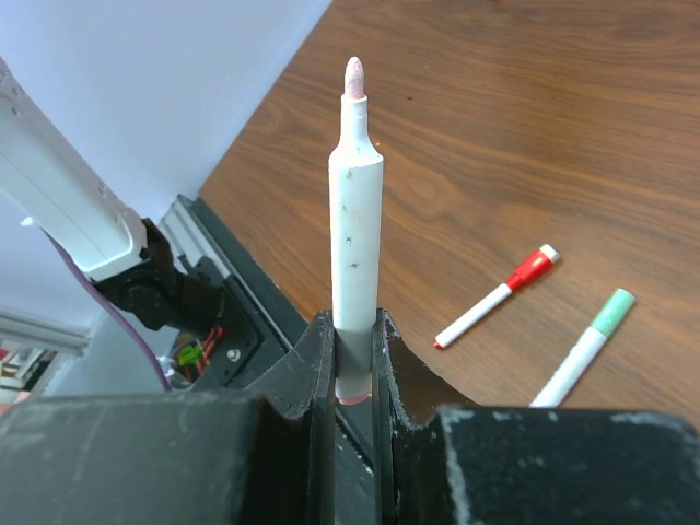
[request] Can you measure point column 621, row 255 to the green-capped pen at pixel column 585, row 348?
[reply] Somewhere around 69 millimeters.
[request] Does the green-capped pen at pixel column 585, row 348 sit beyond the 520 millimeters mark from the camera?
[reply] No
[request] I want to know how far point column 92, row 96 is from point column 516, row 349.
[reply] Somewhere around 630 millimeters.
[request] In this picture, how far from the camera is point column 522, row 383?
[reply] I'd say 289 millimeters.
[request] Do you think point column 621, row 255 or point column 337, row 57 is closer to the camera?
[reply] That would be point column 621, row 255.
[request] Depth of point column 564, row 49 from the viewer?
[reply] Approximately 372 millimeters.
